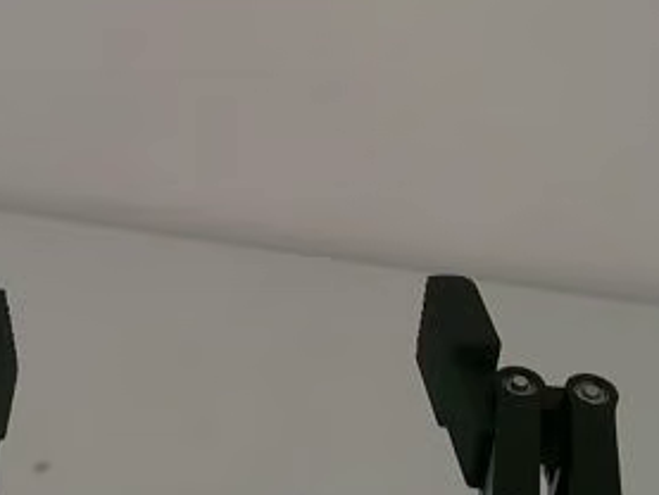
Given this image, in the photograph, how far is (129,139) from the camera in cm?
48.1

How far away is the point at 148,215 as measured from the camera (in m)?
0.506

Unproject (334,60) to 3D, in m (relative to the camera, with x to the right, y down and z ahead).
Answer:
(0.001, -0.090, 0.455)

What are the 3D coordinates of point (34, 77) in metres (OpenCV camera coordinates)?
(-0.151, -0.088, 0.462)

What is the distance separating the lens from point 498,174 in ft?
1.612

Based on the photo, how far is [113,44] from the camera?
0.449 metres

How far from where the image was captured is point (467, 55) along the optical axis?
17.84 inches

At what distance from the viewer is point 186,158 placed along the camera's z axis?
19.19 inches

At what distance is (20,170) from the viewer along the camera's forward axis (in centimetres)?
49.4

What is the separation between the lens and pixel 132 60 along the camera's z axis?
0.454 meters

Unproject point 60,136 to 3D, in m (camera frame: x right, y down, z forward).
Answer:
(-0.143, -0.059, 0.481)

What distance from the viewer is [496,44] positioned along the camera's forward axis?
0.450 meters
